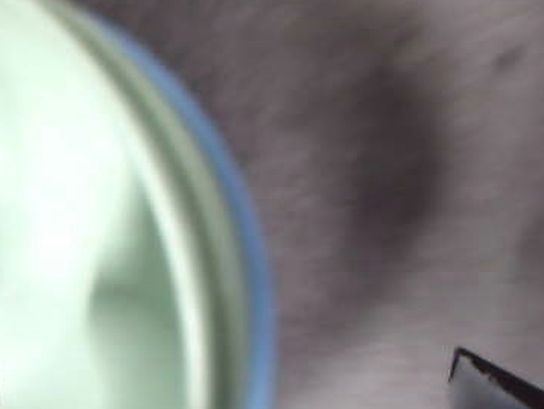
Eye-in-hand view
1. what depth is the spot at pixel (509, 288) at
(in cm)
About 16.7 cm.
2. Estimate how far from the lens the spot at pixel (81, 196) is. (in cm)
About 17.5 cm.
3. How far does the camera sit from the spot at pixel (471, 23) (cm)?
About 17.0 cm.
